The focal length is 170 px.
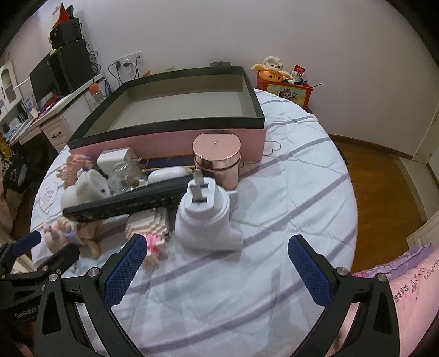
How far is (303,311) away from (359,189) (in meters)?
1.390

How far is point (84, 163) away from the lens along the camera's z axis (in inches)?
6.99

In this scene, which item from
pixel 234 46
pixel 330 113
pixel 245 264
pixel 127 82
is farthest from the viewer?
pixel 330 113

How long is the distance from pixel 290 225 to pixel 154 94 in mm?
384

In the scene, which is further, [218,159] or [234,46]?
[234,46]

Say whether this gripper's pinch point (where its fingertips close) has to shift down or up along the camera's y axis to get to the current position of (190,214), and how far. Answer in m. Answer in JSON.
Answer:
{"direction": "up", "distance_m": 0.018}

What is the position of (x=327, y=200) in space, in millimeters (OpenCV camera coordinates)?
(123, 13, 158)

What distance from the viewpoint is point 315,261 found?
7.4cm

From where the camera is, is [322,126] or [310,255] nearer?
[310,255]

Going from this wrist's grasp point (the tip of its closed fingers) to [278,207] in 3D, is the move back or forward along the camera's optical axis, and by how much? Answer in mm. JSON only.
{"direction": "forward", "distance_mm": 30}

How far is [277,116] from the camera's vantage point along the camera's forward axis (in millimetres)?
257

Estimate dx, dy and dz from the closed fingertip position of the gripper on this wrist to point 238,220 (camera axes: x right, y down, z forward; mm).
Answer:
(19, -7, 25)

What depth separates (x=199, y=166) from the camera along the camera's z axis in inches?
6.09

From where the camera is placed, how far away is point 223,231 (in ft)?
0.396

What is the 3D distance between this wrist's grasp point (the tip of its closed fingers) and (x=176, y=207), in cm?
5.5

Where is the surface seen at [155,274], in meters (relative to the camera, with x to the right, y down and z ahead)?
(-0.052, 0.074, 0.126)

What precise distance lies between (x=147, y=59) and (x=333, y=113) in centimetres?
151.1

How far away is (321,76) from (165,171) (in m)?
1.338

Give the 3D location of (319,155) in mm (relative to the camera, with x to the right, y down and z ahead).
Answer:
(143, -46, 200)

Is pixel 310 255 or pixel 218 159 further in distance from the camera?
pixel 218 159

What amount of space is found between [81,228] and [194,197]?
132mm

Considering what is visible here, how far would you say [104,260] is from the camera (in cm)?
13.3

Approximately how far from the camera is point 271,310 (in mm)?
104

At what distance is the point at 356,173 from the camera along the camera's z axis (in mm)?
1069

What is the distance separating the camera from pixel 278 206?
160 mm

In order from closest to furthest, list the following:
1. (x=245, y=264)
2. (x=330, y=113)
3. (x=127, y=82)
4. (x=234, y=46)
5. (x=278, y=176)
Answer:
(x=245, y=264) < (x=278, y=176) < (x=127, y=82) < (x=234, y=46) < (x=330, y=113)

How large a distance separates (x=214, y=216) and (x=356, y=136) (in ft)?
6.166
